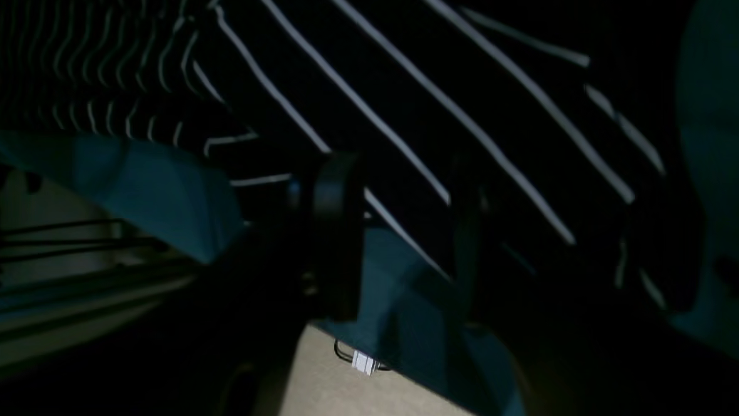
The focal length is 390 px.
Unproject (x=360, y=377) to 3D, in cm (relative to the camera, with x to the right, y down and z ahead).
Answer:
(-2.2, 47.5, 110.3)

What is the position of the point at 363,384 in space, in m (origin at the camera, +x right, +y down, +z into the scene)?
(-0.012, 0.491, 1.097)

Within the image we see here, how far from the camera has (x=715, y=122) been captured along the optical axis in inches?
5.72

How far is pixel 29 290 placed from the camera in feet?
1.21

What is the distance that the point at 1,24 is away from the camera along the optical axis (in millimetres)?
444

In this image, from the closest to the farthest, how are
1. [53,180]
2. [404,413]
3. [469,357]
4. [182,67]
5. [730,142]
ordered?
[730,142]
[469,357]
[182,67]
[53,180]
[404,413]

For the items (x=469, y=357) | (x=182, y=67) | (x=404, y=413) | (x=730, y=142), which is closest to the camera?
(x=730, y=142)

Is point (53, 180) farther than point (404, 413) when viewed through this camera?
No

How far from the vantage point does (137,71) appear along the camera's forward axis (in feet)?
1.00

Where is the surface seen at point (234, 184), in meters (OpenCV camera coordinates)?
(-0.084, -0.015, 0.255)

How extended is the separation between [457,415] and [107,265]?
86.0cm

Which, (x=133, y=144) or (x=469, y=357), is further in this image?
(x=133, y=144)

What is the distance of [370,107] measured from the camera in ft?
0.63

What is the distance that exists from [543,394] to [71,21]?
1.532 ft

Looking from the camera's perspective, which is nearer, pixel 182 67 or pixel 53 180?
pixel 182 67

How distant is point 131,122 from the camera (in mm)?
311

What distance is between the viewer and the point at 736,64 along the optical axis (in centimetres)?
14.1

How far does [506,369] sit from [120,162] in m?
0.34

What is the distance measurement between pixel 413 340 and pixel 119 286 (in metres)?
0.32

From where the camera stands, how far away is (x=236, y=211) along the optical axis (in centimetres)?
28.5

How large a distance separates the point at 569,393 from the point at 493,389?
151mm

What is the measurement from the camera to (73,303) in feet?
1.19
